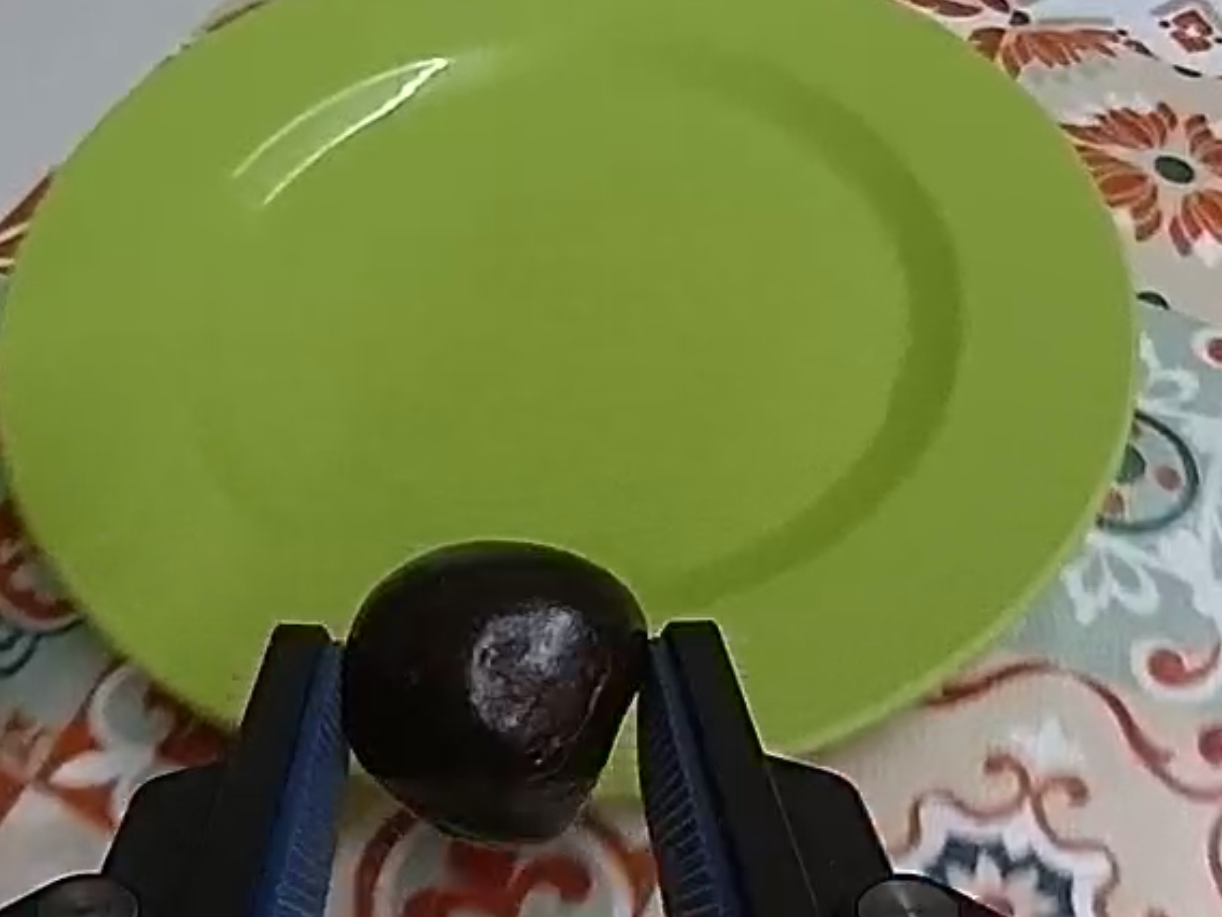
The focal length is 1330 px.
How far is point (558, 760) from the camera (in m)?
0.109
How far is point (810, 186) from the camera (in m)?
0.276
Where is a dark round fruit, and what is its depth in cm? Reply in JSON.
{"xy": [491, 670], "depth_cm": 11.0}
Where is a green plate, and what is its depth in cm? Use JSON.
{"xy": [683, 263], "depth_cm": 26.4}
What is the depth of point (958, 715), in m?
0.199
